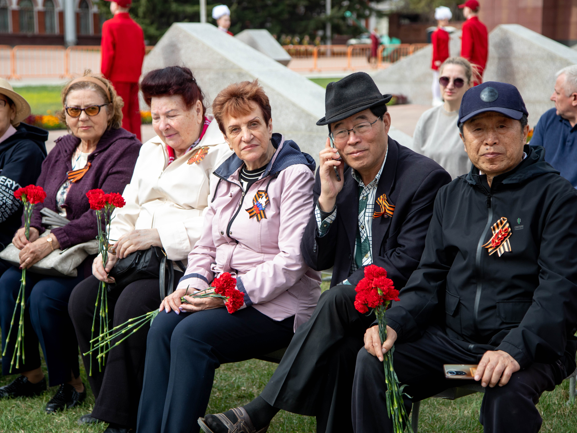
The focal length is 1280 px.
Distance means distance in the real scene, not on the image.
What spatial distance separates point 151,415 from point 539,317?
2.24 m

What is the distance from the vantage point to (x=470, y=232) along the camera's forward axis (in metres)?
5.38

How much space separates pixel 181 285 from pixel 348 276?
3.34 feet

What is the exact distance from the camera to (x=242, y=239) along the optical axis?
6.66 metres

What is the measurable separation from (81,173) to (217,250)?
6.05 feet

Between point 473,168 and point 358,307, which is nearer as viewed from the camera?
point 358,307

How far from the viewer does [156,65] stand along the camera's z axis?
21.9 meters

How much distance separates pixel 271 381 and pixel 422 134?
17.9 ft

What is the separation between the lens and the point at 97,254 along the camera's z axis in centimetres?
802

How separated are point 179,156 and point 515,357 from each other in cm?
354

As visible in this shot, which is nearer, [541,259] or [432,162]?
[541,259]

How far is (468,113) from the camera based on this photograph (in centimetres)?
537

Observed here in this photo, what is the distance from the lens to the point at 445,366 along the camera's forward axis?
196 inches

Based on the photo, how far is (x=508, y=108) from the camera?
5.26 metres

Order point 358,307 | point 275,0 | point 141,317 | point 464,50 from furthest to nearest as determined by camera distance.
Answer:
1. point 275,0
2. point 464,50
3. point 141,317
4. point 358,307

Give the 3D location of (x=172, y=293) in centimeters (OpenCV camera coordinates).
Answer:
(-62, 41, 682)

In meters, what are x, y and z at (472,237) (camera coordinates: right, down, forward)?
(0.77, 0.09, 5.33)

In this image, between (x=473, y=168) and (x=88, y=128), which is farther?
(x=88, y=128)

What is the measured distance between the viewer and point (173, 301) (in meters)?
6.55

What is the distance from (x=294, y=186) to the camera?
6469 millimetres

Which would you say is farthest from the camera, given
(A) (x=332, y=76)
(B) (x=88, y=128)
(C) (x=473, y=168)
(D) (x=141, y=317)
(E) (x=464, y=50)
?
(A) (x=332, y=76)

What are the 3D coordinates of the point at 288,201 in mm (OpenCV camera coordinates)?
(1, -76, 6442)

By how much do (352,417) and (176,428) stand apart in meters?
1.07
